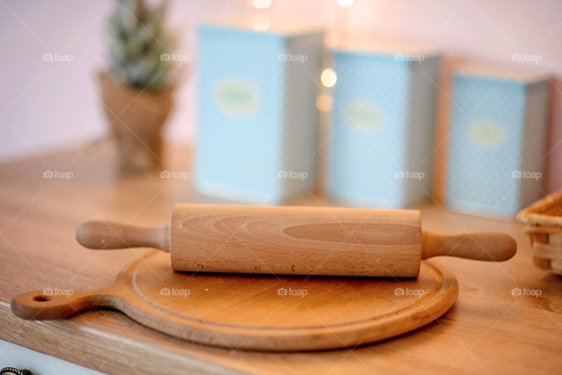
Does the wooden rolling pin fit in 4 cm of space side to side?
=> No.
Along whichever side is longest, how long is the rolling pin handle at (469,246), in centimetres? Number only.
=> 8.2
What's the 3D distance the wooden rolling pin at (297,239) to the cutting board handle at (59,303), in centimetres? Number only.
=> 20.7
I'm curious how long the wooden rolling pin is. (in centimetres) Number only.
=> 38.0
